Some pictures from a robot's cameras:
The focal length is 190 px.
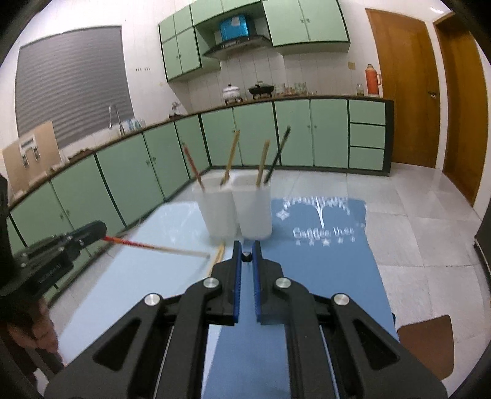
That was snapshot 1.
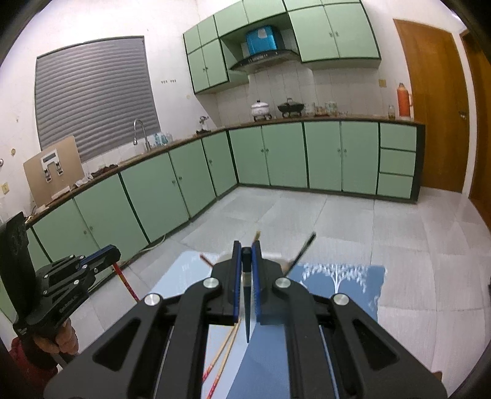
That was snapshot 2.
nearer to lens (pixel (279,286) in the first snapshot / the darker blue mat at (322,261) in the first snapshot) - pixel (279,286) in the first snapshot
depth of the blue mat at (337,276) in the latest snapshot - 0.41 m
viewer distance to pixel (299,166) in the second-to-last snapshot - 1.93 m
